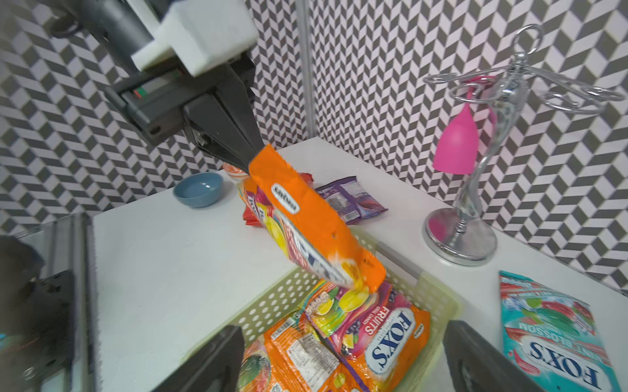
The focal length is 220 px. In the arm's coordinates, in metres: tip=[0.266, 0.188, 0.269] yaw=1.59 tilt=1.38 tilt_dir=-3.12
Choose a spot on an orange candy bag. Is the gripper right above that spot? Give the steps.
Orange candy bag: at (305, 217)
Going straight down, the gripper lands: below the image
Offset right in the image: about -0.020 m
Offset up in the image: about 0.069 m
Image right, in the arm's axes = (cos(yaw), sin(yaw)) = (cos(1.59), sin(1.59)) = (-0.019, 1.000)
Image up, in the arm's axes = (-sin(yaw), cos(yaw)) = (-1.000, -0.019)
Move = offset right * image right + offset up * image up = -0.020 * (-0.019, 1.000) + 0.069 * (-1.000, -0.019) = (-0.069, -0.021) m
Target = tip + move = (0.266, 0.188) + (-0.069, -0.021) = (0.197, 0.167) m
Distance to move = sqrt((-0.069)^2 + (-0.021)^2) = 0.072 m
Lined up (within 0.02 m)? 0.072 >= 0.02, so no
